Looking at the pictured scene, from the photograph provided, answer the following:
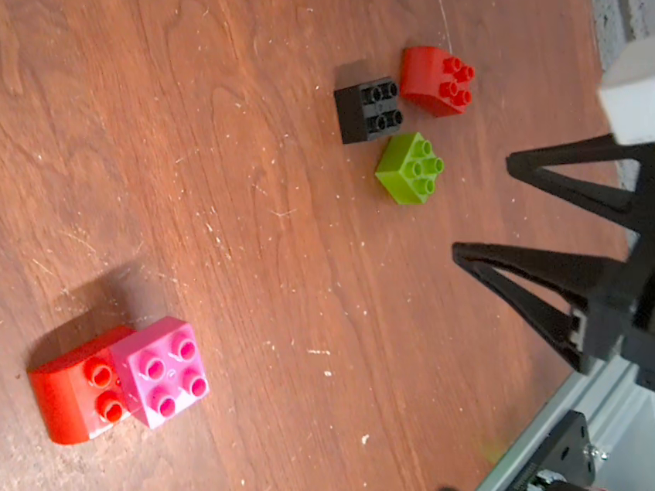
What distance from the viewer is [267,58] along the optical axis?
0.963 feet

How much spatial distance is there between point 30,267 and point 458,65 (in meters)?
0.31

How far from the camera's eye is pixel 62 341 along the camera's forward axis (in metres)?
0.21

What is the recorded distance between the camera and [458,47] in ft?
1.42

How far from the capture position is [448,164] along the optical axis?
0.43 meters

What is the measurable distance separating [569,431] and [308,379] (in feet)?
1.03

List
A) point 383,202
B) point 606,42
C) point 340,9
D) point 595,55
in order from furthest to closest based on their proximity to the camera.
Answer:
point 606,42 > point 595,55 > point 383,202 > point 340,9

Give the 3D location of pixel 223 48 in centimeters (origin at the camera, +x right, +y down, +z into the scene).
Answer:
(-5.6, -9.9, 27.1)

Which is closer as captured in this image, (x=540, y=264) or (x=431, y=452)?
(x=540, y=264)

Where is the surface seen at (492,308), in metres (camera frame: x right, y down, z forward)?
(0.122, 0.045, 0.476)

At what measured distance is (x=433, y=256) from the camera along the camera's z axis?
414 mm

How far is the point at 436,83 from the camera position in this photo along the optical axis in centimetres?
37.8

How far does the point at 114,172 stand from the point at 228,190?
0.07m

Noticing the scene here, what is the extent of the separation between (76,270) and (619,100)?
23.1 cm

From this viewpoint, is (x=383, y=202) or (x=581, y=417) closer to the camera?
(x=383, y=202)

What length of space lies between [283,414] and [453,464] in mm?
183

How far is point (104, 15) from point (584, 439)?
54.0 centimetres

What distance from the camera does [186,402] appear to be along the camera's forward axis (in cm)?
21.8

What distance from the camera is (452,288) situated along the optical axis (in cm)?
43.3

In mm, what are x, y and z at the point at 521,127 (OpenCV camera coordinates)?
(156, -97, 506)

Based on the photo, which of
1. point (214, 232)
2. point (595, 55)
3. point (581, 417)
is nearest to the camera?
point (214, 232)

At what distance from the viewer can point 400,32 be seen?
0.38 m
